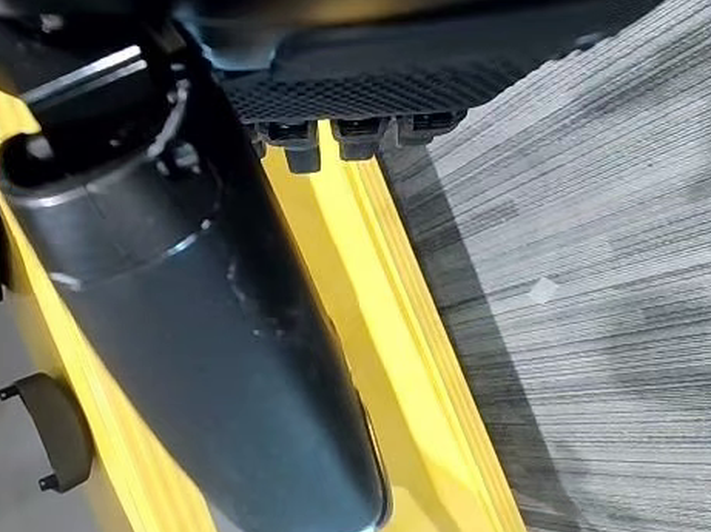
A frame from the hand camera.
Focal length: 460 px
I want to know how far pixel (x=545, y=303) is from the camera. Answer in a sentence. The estimated depth of pixel (x=545, y=303) from the camera is 0.753 metres.
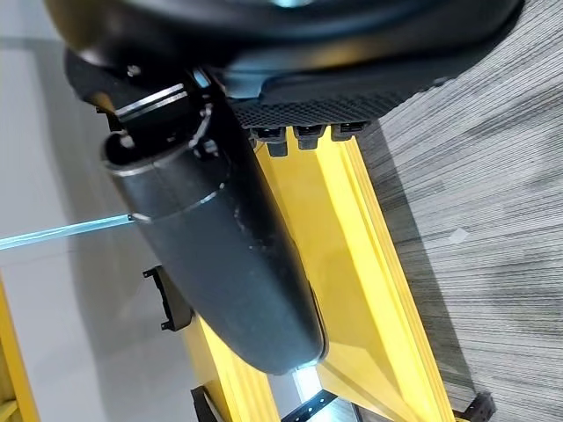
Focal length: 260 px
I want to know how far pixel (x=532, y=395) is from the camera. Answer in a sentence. The estimated depth of pixel (x=532, y=395) from the camera is 0.597 metres.
